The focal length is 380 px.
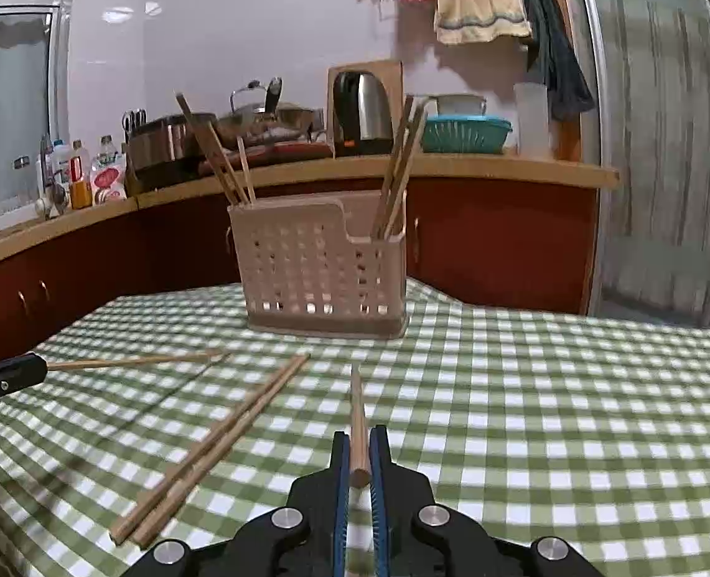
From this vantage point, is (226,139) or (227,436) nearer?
(227,436)

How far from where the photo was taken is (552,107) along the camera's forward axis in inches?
36.57

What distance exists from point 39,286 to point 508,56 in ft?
4.756

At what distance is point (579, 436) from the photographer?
0.741 ft

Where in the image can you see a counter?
(479, 168)

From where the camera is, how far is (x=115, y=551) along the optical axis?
15.2 cm

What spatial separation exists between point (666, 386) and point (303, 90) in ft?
4.506

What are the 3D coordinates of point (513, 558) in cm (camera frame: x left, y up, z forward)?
(-3.3, -5.4, 5.9)

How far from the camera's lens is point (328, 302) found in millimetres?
396

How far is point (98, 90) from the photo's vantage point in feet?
4.054

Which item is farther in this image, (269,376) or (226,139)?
(226,139)

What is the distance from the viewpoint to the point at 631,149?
1.138 meters

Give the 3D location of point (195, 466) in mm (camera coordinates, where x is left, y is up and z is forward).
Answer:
(111, -119, 226)

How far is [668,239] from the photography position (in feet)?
3.827

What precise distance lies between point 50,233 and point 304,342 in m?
0.733

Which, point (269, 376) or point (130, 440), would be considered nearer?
point (130, 440)

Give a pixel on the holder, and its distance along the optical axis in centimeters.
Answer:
(323, 268), 38.6 centimeters

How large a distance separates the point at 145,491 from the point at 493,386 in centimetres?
28.2

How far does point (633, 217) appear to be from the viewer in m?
1.211
